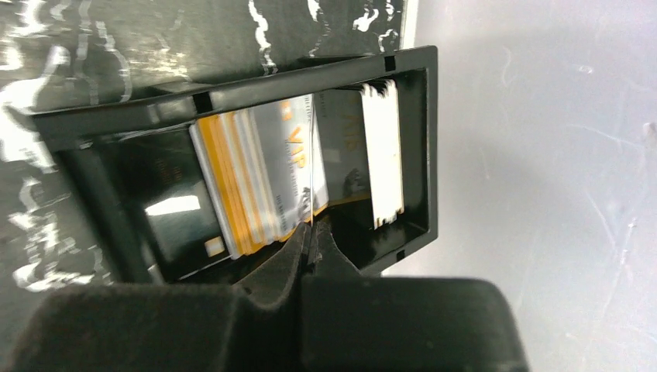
Q: I'm trying to figure out if the credit cards near (x=256, y=170) or the spot at (x=445, y=172) is closer to the camera. Which?
A: The closer one is the credit cards near (x=256, y=170).
Q: Which has more distance from the camera: the black tray near (x=309, y=81) or the spot at (x=147, y=29)?
A: That would be the spot at (x=147, y=29).
Q: the depth at the spot at (x=210, y=269)?
A: Roughly 20.6 centimetres.
Q: The spot at (x=538, y=226) — depth?
A: About 23.6 centimetres from the camera.
Q: Need the farther of the spot at (x=490, y=277) and the spot at (x=601, y=249) from the camera.
A: That's the spot at (x=490, y=277).
Q: please estimate depth for the spot at (x=326, y=138)
A: The depth is 22.4 centimetres.
